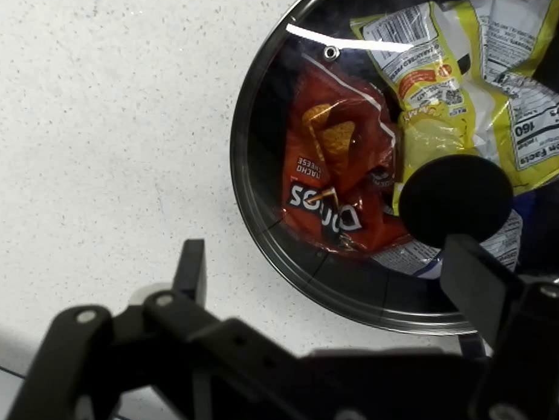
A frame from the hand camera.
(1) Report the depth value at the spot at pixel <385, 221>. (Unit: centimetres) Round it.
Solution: Looks like 32 centimetres.
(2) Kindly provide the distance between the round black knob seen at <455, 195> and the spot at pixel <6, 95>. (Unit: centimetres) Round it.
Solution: Somewhere around 38 centimetres.
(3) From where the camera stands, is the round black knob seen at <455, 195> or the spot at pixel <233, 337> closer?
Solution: Closer: the spot at pixel <233, 337>
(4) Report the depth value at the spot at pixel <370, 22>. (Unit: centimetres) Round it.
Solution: The camera is 30 centimetres from the spot at pixel <370, 22>.
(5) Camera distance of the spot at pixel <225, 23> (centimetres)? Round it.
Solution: 34 centimetres.
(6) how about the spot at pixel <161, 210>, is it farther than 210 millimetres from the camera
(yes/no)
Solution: yes
